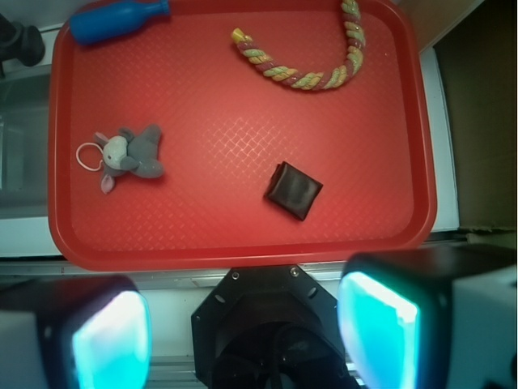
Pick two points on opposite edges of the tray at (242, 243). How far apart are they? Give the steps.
Actual size ~ 39.8 cm
Opposite edges: (49, 140), (427, 123)
Size in the image = sqrt((427 - 49)**2 + (140 - 123)**2) = 378 px
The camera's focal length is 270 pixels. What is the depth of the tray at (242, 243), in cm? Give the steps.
Distance = focal length * actual size / size in the image = 270 * 39.8 / 378 = 28.4 cm
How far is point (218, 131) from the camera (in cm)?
28.1
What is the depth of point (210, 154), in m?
0.279
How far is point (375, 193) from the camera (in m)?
0.283
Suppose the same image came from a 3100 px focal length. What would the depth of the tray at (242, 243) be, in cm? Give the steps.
Distance = focal length * actual size / size in the image = 3100 * 39.8 / 378 = 326.4 cm
